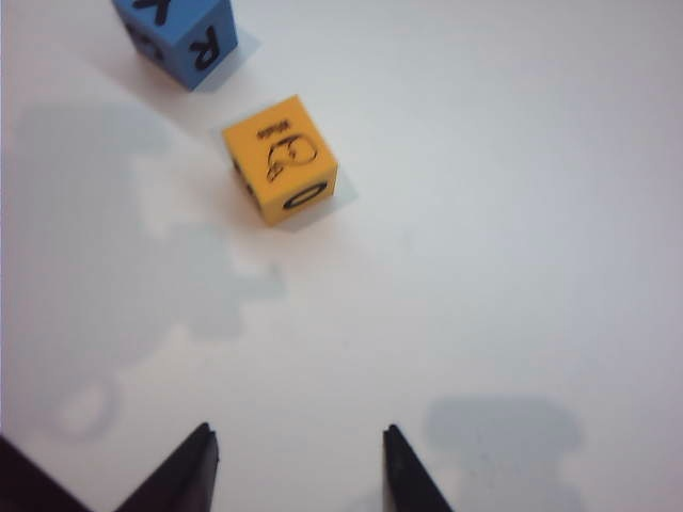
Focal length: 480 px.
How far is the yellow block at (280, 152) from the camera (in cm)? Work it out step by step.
Actual size: about 6.8 cm
Edge pixels: (259, 111), (308, 208)
Size in pixels = sqrt((308 - 259)^2 + (208 - 111)^2) = 109 px
Depth = focal length * actual size / size in pixels = 480 * 6.8 / 109 = 29.9 cm
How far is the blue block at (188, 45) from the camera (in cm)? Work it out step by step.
Actual size: about 6.7 cm
Edge pixels: (134, 45), (238, 45)
Size in pixels = 238 - 134 = 104 px
Depth = focal length * actual size / size in pixels = 480 * 6.7 / 104 = 30.9 cm
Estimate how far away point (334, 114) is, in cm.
33.8
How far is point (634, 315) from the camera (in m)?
0.322
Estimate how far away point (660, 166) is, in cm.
34.8
